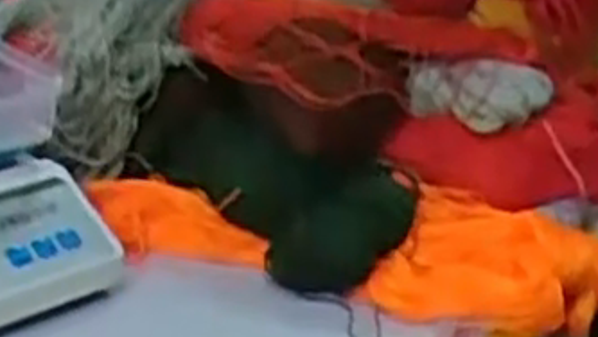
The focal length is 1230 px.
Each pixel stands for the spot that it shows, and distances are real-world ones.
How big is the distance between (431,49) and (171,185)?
189 mm

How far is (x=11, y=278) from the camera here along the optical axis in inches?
26.41

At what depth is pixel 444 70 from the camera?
79.9 centimetres

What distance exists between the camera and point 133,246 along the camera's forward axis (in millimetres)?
766

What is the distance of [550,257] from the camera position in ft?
2.34

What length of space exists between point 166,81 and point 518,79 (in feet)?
0.75

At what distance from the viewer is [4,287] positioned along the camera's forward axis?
66.7cm

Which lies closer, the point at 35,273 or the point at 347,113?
the point at 35,273

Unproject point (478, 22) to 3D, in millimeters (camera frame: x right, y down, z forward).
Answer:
(118, -96, 805)

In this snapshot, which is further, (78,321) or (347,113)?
(347,113)

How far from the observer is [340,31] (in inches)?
30.63

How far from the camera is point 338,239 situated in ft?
2.42

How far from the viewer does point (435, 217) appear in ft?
2.48

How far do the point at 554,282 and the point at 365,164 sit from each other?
0.14m

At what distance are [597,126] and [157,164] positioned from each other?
0.935ft

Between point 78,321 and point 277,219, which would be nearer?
point 78,321

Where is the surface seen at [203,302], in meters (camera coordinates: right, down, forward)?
(-0.054, 0.076, 0.713)

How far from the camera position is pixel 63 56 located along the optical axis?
2.619 feet

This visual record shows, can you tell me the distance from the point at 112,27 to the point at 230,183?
128 mm

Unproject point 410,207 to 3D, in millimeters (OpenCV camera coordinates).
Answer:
(69, 24, 758)

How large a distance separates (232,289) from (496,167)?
0.615 ft
